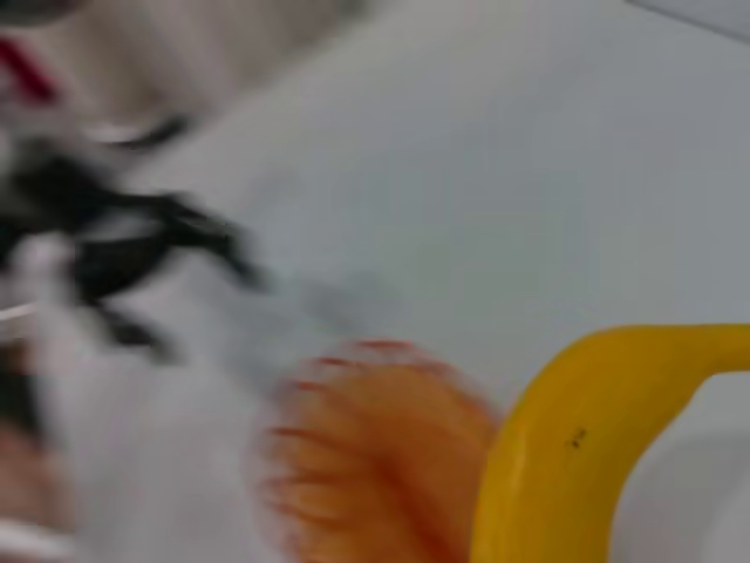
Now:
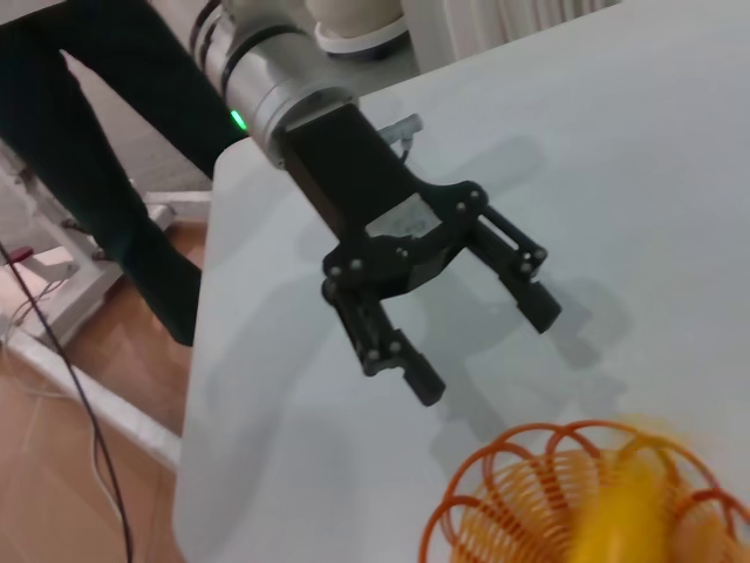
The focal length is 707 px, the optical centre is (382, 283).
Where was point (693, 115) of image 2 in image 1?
[376, 124]
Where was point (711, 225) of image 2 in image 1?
[400, 198]
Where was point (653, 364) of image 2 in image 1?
[377, 303]
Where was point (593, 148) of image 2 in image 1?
[313, 166]
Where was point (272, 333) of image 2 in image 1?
[89, 383]
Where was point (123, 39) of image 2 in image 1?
out of view
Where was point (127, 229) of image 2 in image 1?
out of view
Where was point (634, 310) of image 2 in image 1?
[360, 271]
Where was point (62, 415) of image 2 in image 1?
out of view
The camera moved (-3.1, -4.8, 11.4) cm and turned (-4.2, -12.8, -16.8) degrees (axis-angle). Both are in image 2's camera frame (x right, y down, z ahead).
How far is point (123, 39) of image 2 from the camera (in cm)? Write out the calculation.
Same point in image 1: out of view, so can't triangulate
Depth by eye ≈ 105.9 cm
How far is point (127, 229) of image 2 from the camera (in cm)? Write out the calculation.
Same point in image 1: out of view, so can't triangulate
Depth by eye ≈ 134.5 cm
